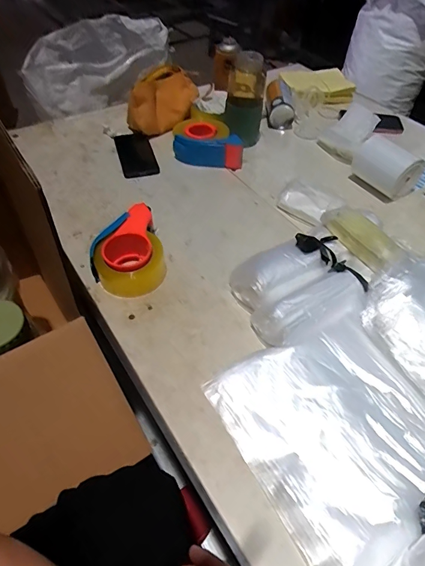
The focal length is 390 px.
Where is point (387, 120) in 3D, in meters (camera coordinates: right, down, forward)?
(0.462, -0.428, 1.022)

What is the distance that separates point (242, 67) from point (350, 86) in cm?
42.6

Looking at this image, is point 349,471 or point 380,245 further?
point 380,245

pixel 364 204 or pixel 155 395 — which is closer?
pixel 155 395

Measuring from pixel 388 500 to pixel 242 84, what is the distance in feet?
2.93

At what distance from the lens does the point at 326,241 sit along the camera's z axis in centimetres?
66.0

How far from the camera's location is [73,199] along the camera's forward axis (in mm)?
789

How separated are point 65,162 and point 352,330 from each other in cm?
71.3

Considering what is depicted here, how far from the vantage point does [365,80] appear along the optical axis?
1.95 metres

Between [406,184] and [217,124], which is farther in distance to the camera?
[217,124]

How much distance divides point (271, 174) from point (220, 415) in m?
0.59

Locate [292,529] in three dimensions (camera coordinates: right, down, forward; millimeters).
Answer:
(86, 263, 413)

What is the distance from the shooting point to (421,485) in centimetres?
42.5

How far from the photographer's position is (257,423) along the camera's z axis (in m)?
0.49

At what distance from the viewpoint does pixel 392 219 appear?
78.0 centimetres

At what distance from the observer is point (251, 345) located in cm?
57.7

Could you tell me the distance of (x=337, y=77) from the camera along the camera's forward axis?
1127mm

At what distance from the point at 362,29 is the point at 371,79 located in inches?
9.35

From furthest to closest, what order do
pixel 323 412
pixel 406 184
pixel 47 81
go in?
pixel 47 81, pixel 406 184, pixel 323 412

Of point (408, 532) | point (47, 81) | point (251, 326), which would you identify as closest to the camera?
point (408, 532)

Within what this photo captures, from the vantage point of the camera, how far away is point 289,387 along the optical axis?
1.668 feet

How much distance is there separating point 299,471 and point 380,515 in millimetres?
92

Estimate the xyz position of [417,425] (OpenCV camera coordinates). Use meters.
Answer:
(0.245, 0.170, 0.462)
